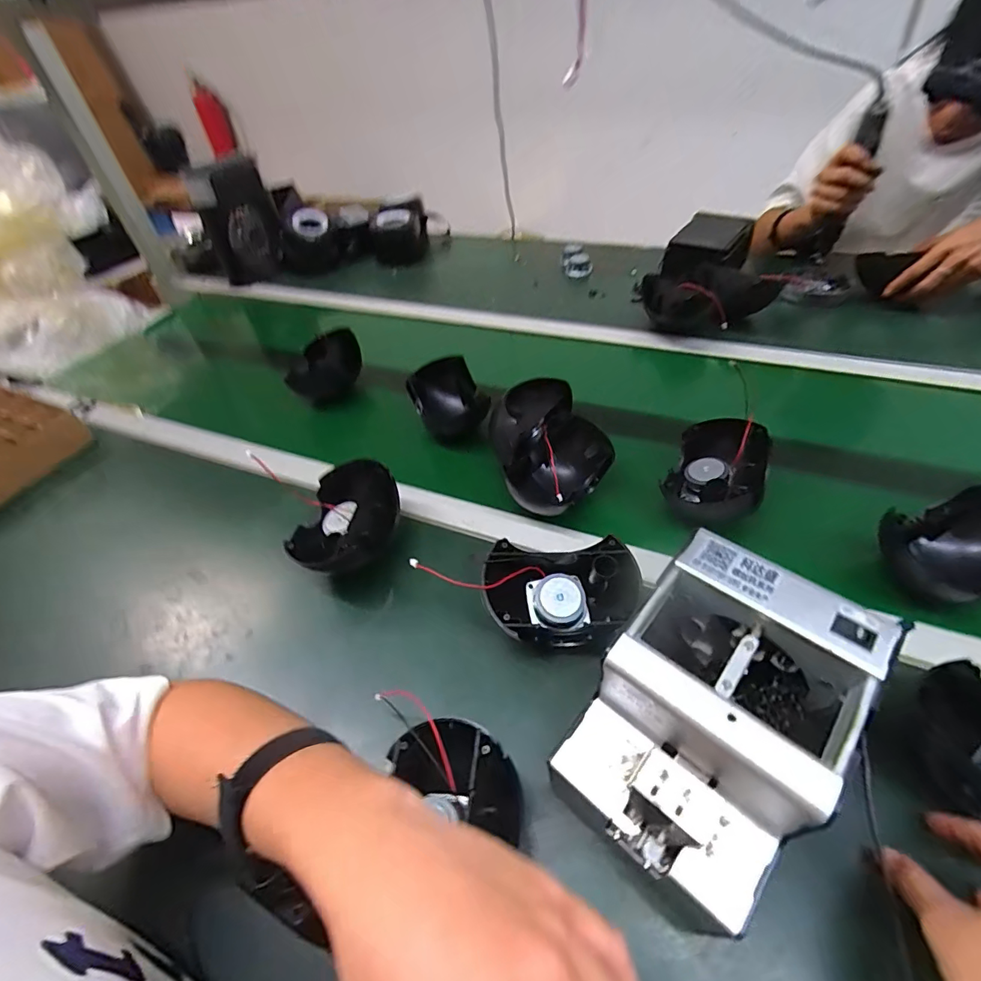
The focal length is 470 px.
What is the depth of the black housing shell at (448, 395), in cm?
65.2
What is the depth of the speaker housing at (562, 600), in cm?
42.9
